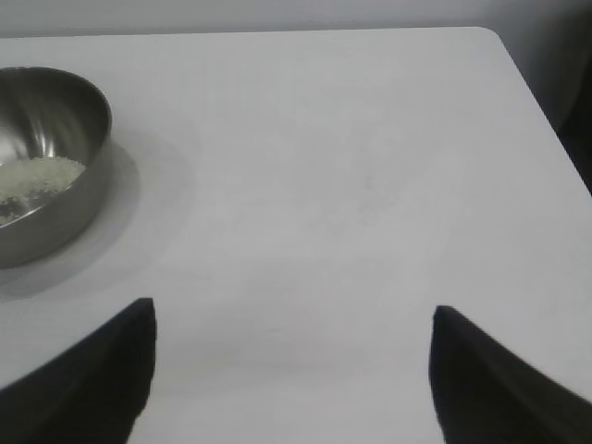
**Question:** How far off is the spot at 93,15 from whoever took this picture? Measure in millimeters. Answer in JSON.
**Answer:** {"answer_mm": 577}

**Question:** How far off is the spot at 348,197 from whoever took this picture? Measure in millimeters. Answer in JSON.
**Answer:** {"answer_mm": 398}

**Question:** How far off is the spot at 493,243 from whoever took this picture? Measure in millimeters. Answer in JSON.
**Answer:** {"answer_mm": 367}

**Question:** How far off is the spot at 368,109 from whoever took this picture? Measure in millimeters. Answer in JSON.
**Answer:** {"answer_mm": 473}

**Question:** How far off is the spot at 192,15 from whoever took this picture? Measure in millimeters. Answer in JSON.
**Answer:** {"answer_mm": 579}

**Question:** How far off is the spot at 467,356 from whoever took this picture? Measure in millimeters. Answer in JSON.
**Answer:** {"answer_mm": 99}

